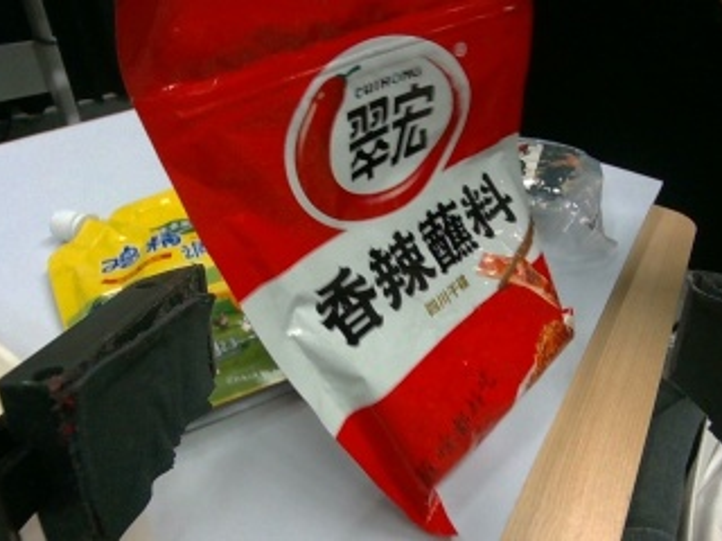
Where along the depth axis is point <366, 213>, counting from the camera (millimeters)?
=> about 186 mm
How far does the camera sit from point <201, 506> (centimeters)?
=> about 19.8 cm
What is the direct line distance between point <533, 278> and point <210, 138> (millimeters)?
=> about 160 mm
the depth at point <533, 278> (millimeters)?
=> about 232 mm
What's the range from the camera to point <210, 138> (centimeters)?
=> about 14.4 cm
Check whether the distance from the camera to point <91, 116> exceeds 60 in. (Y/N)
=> Y
